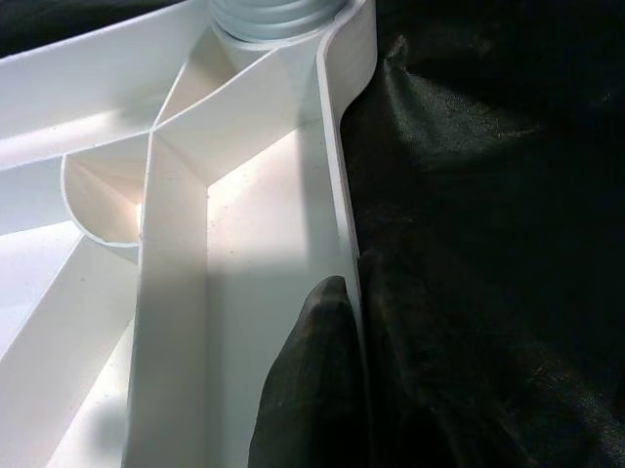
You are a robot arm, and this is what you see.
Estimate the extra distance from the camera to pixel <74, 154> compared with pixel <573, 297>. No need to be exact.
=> Roughly 4 centimetres.
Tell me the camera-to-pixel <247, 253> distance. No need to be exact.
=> Roughly 14 centimetres.
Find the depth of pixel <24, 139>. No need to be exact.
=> Roughly 20 centimetres.
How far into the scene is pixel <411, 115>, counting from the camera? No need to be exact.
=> Roughly 14 centimetres.
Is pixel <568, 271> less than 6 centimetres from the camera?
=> No.
